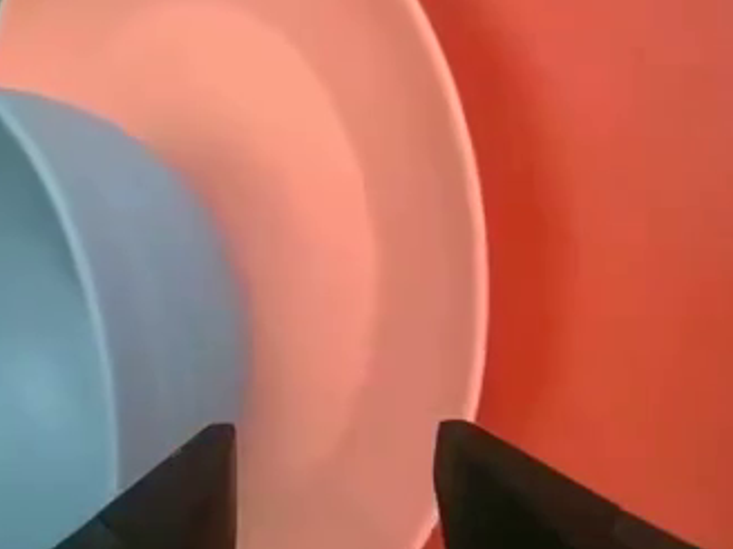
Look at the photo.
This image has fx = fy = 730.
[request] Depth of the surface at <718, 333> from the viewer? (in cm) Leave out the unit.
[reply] 15.0
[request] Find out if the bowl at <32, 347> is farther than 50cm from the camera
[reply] No.
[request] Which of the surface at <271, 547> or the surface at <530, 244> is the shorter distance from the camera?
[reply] surface at <530, 244>
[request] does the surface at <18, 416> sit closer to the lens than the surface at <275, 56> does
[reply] No.
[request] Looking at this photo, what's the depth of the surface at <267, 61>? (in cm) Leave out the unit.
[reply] 20.5
